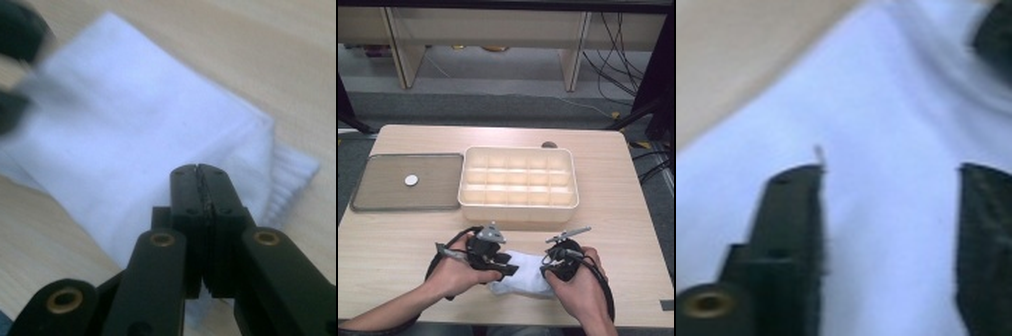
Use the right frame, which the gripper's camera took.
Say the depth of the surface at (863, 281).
It's about 14.6 cm away.

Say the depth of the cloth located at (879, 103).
It's about 17.2 cm away.

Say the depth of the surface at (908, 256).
It's about 15.3 cm away.

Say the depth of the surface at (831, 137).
It's about 16.7 cm away.

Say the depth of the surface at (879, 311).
It's about 14.3 cm away.

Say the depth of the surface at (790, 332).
It's about 6.9 cm away.

